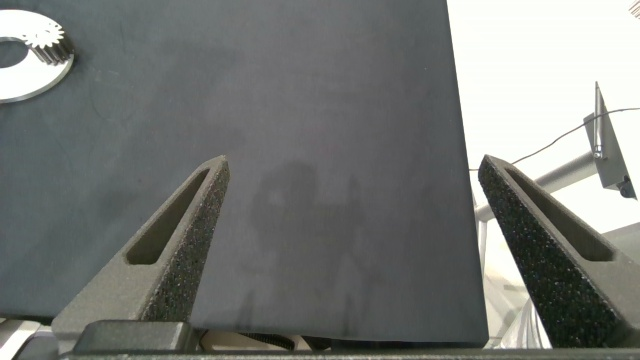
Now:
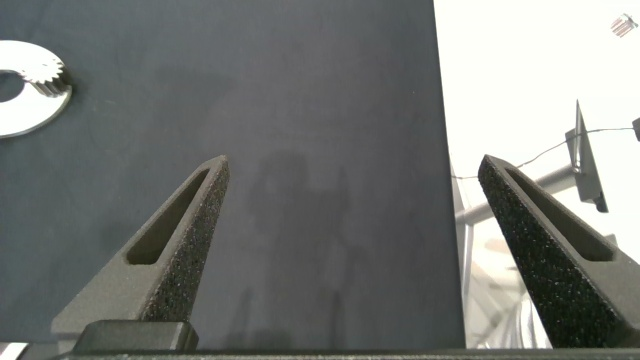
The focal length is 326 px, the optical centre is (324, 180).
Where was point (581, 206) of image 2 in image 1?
[603, 193]
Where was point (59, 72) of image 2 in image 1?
[60, 38]
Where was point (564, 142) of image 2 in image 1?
[582, 125]
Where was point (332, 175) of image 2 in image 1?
[342, 148]
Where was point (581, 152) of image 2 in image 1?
[602, 135]
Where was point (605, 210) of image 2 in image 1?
[631, 195]
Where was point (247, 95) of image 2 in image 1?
[254, 68]
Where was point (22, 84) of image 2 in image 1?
[25, 52]
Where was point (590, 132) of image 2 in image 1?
[612, 112]
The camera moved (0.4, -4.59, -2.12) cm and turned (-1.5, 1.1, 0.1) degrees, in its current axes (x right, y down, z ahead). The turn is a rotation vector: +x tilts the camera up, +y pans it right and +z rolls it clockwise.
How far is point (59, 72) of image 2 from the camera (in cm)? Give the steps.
In image 1: (60, 38)
Lens distortion: small
Without the rotation = (60, 38) rotated by (1.5, -1.1, -0.1) degrees = (46, 26)
Disparity in y = 26 - 72 = -46 px
Pixels from centre = 26 - 180 = -154 px
Depth = (focal length × move down - pixels from centre × move ahead) / disparity = (326 × (-4.59) - (-154) × (-2.12)) / (-46) = (-1496.34 - 326.48) / (-46) = -1822.82 / (-46) = 39.6 cm
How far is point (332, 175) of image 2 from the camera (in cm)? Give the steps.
In image 1: (342, 148)
Lens distortion: small
Without the rotation = (342, 148) rotated by (1.5, -1.1, -0.1) degrees = (336, 139)
Disparity in y = 139 - 175 = -36 px
Pixels from centre = 139 - 180 = -41 px
Depth = (focal length × move down - pixels from centre × move ahead) / disparity = (326 × (-4.59) - (-41) × (-2.12)) / (-36) = (-1496.34 - 86.92) / (-36) = -1583.26 / (-36) = 44.0 cm
